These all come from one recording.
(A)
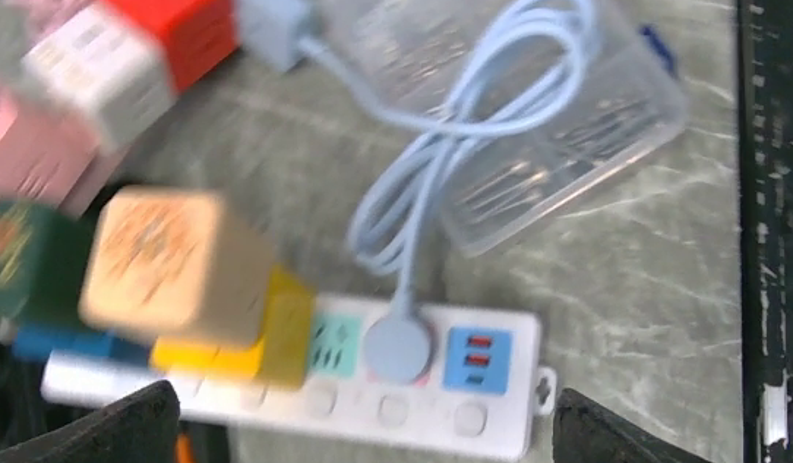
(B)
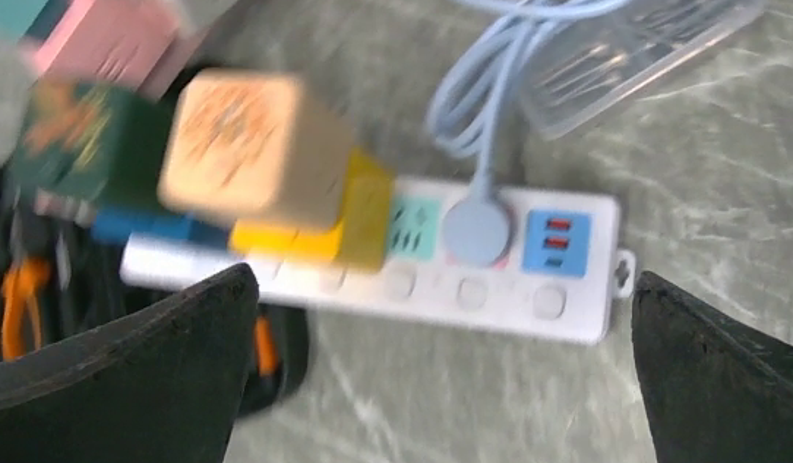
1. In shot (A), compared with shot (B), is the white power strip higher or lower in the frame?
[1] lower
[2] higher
1
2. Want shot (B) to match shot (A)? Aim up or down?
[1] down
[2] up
2
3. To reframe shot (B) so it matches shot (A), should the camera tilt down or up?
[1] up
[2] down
1
